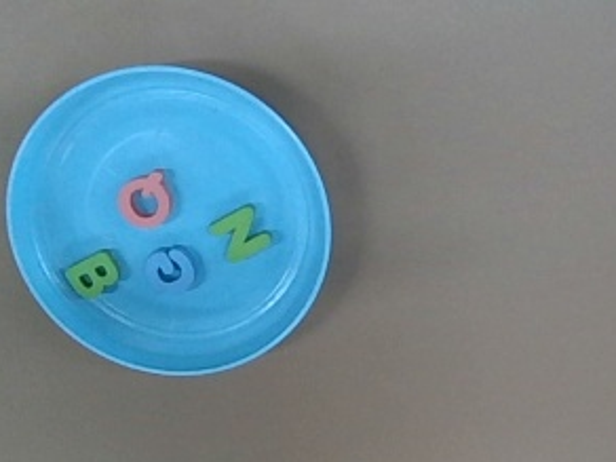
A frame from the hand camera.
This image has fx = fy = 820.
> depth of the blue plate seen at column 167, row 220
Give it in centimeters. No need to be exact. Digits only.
53
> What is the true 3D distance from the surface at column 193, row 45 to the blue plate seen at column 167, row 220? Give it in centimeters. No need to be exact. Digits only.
11
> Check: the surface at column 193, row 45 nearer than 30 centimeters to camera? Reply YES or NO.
NO.
